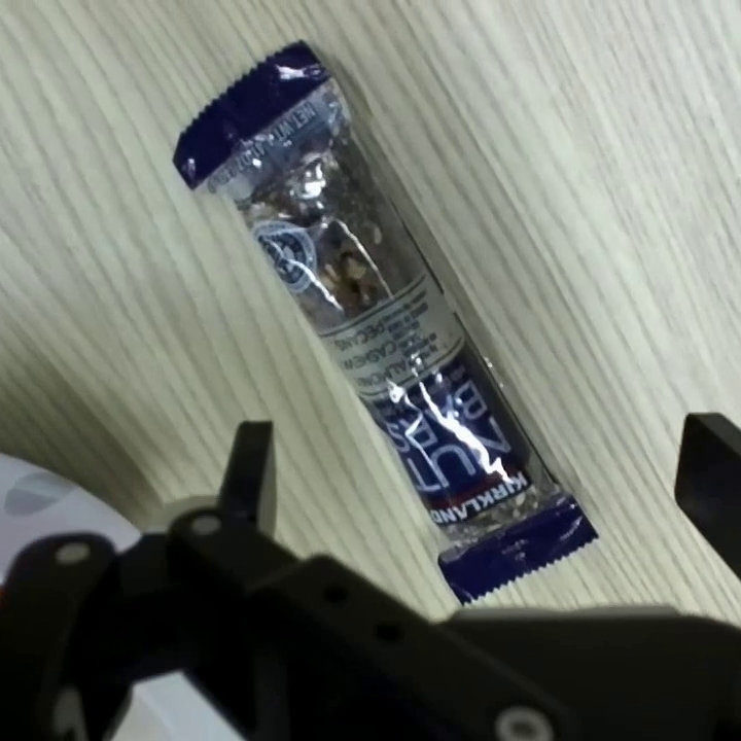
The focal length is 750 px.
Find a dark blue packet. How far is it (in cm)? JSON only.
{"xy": [380, 341], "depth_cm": 19.8}
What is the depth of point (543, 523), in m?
0.220
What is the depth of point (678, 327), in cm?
21.1
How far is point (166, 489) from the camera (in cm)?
24.4
